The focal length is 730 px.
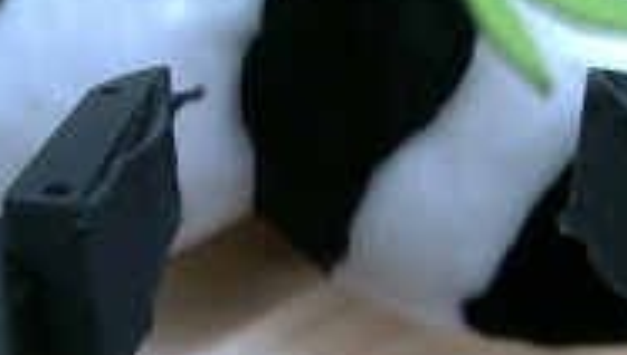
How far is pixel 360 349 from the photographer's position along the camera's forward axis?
0.676 feet

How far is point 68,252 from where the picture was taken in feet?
0.23

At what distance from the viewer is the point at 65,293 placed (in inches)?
2.77

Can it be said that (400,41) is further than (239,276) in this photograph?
No

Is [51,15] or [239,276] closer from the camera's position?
[51,15]

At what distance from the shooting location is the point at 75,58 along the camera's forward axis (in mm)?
138

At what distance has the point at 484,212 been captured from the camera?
0.14 m

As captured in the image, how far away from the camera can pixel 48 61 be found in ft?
0.46

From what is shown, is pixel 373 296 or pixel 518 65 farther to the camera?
pixel 373 296

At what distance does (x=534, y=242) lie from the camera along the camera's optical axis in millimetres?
140

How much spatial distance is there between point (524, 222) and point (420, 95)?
0.104ft

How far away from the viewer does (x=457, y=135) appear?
0.441 feet

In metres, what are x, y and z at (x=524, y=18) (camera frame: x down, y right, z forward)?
(-0.026, 0.035, 0.117)

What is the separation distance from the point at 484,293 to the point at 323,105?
0.161 feet

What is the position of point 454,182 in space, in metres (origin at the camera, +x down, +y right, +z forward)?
(0.001, 0.026, 0.137)

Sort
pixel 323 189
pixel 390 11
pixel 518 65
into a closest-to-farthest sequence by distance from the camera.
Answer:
pixel 518 65 → pixel 390 11 → pixel 323 189

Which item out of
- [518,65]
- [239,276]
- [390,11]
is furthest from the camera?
[239,276]

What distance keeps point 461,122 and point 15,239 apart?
0.283 feet

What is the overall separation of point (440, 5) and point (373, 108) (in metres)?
0.02

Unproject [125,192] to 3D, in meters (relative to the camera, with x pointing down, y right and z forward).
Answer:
(0.001, -0.020, 0.077)

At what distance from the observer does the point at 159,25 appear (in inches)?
5.38

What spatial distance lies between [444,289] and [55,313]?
0.304ft

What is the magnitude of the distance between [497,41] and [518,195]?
0.121 feet
